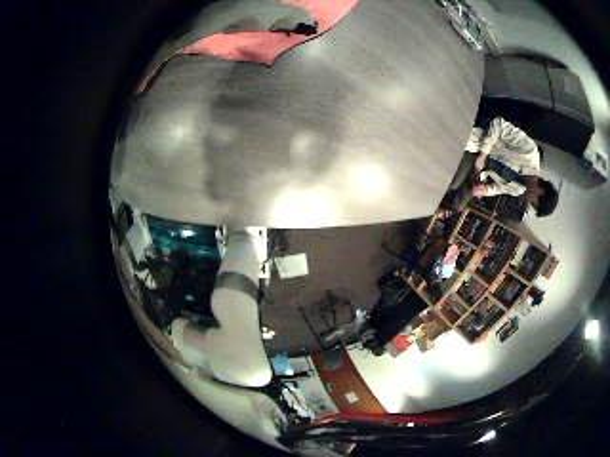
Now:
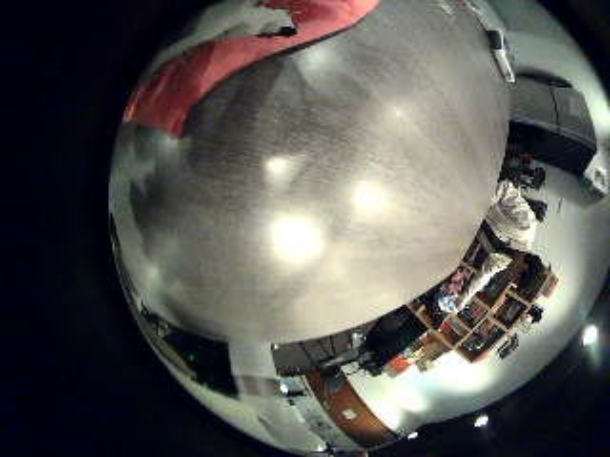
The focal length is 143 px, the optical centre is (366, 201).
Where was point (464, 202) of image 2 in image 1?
[415, 132]
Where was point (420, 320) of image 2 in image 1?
[420, 297]
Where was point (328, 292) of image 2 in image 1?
[302, 169]
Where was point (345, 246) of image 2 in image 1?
[312, 133]
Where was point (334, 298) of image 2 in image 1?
[307, 177]
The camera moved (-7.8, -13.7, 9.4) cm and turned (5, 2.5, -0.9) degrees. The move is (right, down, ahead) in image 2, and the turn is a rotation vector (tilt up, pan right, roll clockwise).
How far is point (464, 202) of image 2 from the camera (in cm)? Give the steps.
Match in image 1: (415, 132)
Lens distortion: too large to triangulate
Depth ≈ 23.7 cm
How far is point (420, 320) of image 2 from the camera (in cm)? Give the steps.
Match in image 1: (420, 297)
Lens distortion: too large to triangulate
Depth ≈ 163.0 cm
